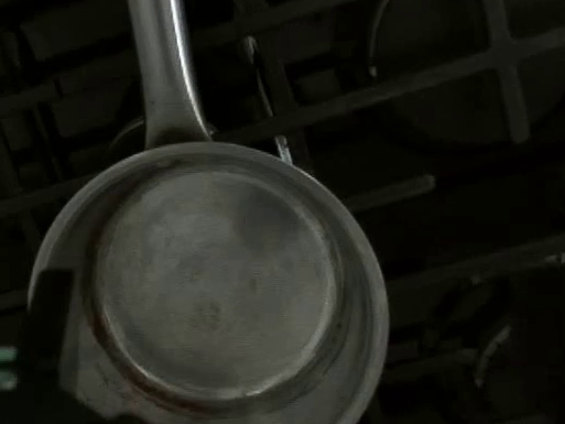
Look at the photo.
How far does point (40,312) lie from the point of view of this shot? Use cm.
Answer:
Somewhere near 13.1 centimetres.
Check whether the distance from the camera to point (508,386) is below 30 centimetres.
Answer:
No.
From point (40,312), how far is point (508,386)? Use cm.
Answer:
About 41.2 centimetres apart.
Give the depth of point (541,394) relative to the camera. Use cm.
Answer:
I'd estimate 15.8 centimetres.
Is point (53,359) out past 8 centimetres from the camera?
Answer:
Yes.
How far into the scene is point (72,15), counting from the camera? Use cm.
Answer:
Around 43.4 centimetres.
